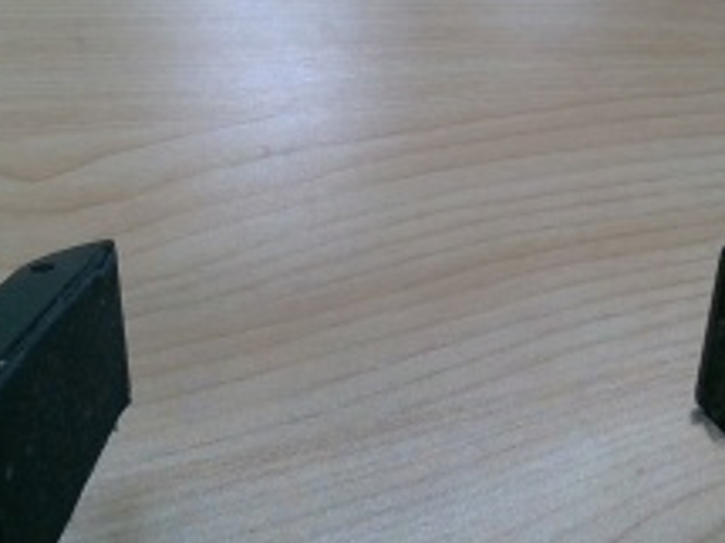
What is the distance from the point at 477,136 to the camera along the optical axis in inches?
7.53

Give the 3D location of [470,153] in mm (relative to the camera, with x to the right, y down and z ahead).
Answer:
(27, -30, 186)

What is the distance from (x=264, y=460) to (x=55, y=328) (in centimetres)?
5.6

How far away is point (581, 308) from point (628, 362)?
0.049 ft

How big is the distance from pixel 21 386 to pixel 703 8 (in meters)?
0.273

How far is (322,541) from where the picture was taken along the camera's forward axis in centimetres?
11.4

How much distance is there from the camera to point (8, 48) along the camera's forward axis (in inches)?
7.13

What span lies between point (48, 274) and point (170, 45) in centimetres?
12.8

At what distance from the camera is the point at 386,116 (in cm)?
19.0

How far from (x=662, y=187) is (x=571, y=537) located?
10.4 cm

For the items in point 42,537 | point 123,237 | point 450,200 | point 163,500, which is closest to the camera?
point 42,537

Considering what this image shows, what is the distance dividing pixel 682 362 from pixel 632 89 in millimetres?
102

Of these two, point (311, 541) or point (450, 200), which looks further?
point (450, 200)

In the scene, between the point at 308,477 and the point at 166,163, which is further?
the point at 166,163

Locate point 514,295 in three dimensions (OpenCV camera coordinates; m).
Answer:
(0.032, 0.005, 0.156)

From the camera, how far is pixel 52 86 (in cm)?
17.5

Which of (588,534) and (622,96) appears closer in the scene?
(588,534)

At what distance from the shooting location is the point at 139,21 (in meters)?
0.199

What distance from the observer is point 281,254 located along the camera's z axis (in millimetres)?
152

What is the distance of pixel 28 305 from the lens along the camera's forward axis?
7.5cm

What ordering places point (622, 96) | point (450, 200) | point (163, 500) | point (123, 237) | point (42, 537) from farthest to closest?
point (622, 96) → point (450, 200) → point (123, 237) → point (163, 500) → point (42, 537)

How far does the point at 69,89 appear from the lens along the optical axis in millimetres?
175

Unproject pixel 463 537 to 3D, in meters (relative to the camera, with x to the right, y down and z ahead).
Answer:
(0.016, 0.043, 0.119)
